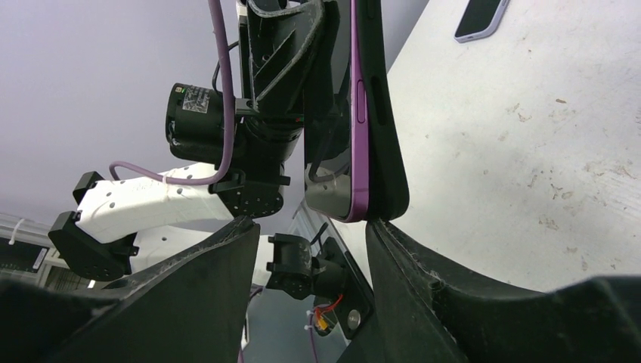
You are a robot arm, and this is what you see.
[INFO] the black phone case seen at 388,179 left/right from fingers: Right by 31 millimetres
